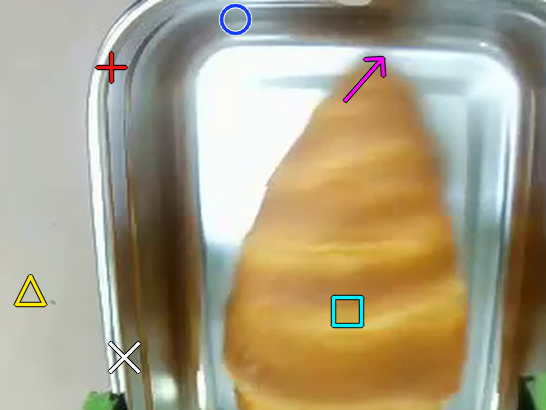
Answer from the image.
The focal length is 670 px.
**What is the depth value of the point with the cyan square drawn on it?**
6.5 in

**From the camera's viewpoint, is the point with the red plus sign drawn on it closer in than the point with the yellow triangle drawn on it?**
Yep

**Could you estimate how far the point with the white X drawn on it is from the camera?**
6.6 in

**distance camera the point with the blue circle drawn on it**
7.1 in

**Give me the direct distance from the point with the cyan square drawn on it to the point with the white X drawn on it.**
2.3 in

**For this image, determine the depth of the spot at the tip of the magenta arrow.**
7.7 in

